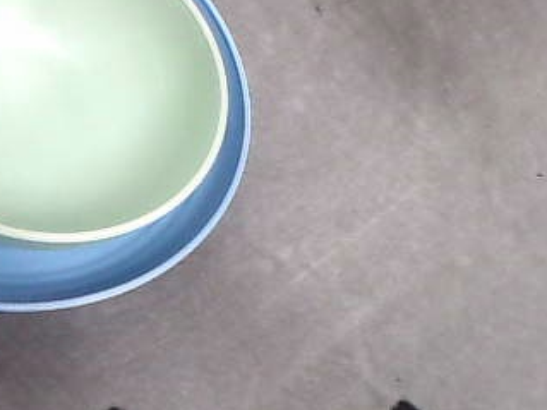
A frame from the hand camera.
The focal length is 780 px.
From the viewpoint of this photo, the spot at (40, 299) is 10.9 inches away.
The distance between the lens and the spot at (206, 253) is 13.6 inches.
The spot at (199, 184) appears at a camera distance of 12.2 inches.
